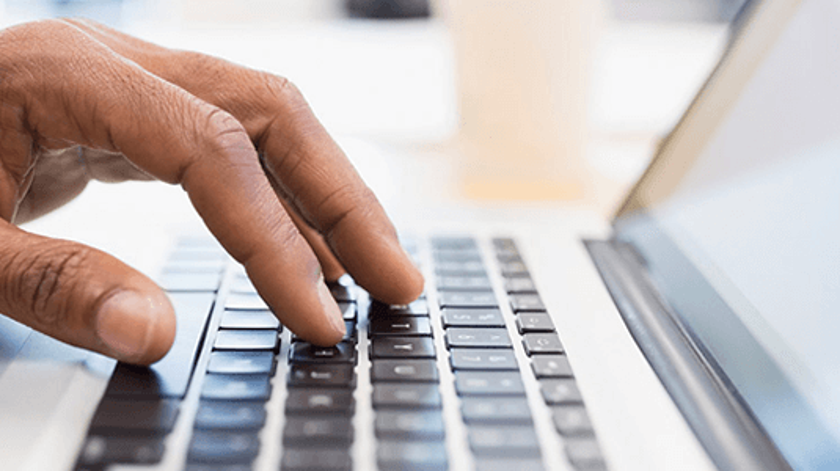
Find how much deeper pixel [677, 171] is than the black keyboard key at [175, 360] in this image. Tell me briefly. Just about 105 millimeters.
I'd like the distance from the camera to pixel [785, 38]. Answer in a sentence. It's roughly 377 millimeters from the lens.
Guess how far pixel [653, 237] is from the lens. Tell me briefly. Estimated at 401 millimeters.
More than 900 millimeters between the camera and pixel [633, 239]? No.
